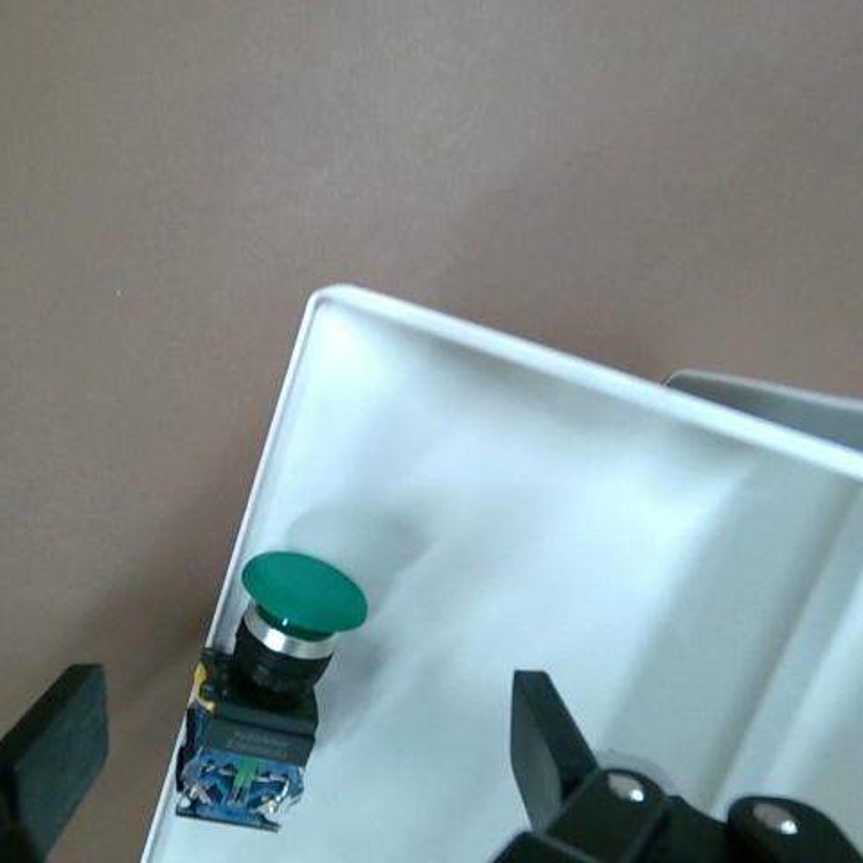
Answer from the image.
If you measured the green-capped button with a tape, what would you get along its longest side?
about 38 mm
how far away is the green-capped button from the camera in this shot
about 204 mm
